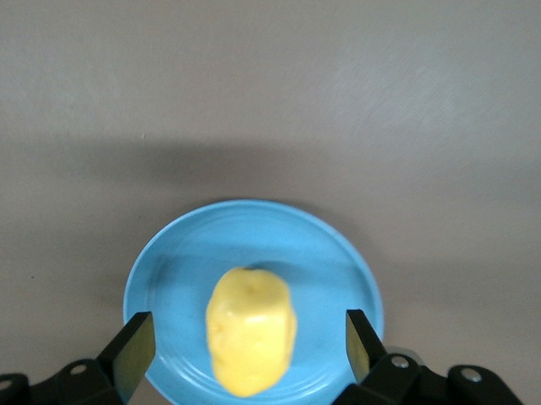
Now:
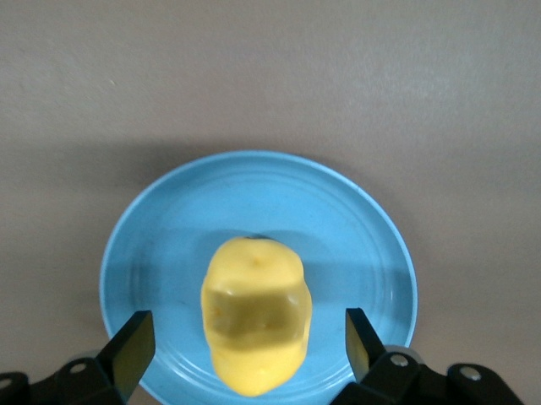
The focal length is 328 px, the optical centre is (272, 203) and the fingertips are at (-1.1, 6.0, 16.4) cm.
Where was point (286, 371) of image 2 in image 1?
[273, 377]
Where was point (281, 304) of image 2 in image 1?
[270, 323]
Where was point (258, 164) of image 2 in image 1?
[257, 210]
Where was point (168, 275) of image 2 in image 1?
[179, 292]
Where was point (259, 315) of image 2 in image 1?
[252, 332]
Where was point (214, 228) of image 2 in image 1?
[220, 256]
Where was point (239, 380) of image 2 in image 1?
[233, 384]
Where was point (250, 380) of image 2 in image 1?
[242, 384]
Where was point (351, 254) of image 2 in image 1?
[332, 274]
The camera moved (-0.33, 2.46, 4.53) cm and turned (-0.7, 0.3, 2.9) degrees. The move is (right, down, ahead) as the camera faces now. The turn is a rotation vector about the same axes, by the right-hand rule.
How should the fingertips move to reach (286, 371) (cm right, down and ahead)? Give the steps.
In image 1: (273, 377)
Lens distortion: small
Corrected for the turn = (273, 377) rotated by (0.7, -0.3, -2.9) degrees = (280, 372)
Shift in x = 280 - 286 = -6 px, too small to triangulate
Depth: about 18.3 cm
Right of the camera = (x - centre x) * depth / focal length = (286 - 272) * 18.3 / 328 = 0.8 cm
Down from the camera = (y - centre y) * depth / focal length = (371 - 203) * 18.3 / 328 = 9.4 cm
Offset = (right, down, depth) - fingertips = (0.8, 9.4, 18.3) - (-1.1, 6.0, 16.4) = (1.9, 3.4, 1.9) cm
If I closed now, would that point be between the fingertips? no
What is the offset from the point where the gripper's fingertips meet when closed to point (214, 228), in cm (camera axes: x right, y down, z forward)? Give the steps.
In image 1: (220, 256)
Lens distortion: small
Corrected for the turn = (220, 256) rotated by (0.7, -0.3, -2.9) degrees = (221, 255)
Shift in y = 255 - 228 = 27 px
Pixels from centre = 255 - 203 = 52 px
Depth = (focal length * move down - pixels from centre * move ahead) / shift = (328 * 2.46 - 52 * 4.53) / 27 = (806.88 - 235.56) / 27 = 571.32 / 27 = 21.2 cm
Right of the camera = (x - centre x) * depth / focal length = (214 - 272) * 21.2 / 328 = -3.7 cm
Down from the camera = (y - centre y) * depth / focal length = (228 - 203) * 21.2 / 328 = 1.6 cm
Offset = (right, down, depth) - fingertips = (-3.7, 1.6, 21.2) - (-1.1, 6.0, 16.4) = (-2.6, -4.4, 4.8) cm
If I closed now, would that point be between the fingertips? no
